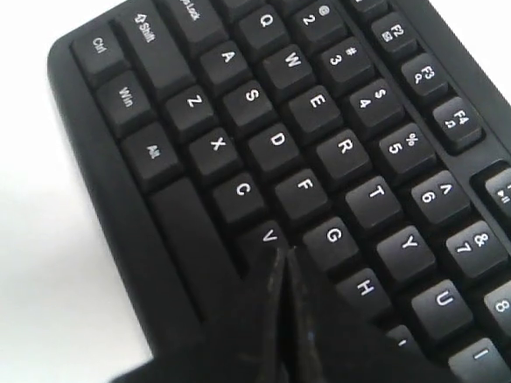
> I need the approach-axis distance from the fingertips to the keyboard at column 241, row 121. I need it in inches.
That'd be 1.9 inches.
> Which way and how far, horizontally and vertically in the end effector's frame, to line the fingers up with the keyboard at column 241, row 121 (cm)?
It's 1.4 centimeters to the left and 4.0 centimeters up.
